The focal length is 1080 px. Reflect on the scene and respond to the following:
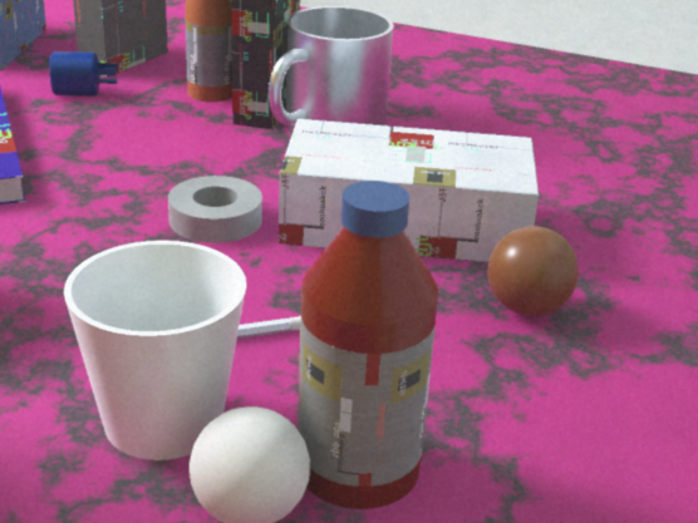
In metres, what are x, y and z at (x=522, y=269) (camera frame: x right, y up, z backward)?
(0.106, -0.005, -0.656)

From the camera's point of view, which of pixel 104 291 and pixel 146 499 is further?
pixel 104 291

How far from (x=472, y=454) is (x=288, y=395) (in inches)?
4.31

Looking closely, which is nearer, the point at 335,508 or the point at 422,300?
the point at 422,300

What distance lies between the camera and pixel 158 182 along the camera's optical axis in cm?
82.8

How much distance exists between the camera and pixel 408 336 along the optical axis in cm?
48.7

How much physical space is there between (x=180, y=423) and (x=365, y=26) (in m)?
0.486

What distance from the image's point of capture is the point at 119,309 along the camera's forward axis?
1.897 feet

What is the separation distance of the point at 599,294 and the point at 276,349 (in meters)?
0.223

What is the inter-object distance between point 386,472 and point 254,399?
110mm

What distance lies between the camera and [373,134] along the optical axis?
78.6cm

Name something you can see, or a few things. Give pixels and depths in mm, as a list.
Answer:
- mug (334, 68): 864 mm
- ball (532, 271): 655 mm
- bottle (209, 36): 938 mm

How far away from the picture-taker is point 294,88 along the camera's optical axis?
2.929 feet

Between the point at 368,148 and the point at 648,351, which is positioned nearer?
the point at 648,351

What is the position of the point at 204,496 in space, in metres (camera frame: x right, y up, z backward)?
(-0.066, -0.107, -0.496)

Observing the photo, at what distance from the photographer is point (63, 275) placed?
70.7 centimetres

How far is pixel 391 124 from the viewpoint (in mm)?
944

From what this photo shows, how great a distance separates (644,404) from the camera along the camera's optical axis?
0.616m
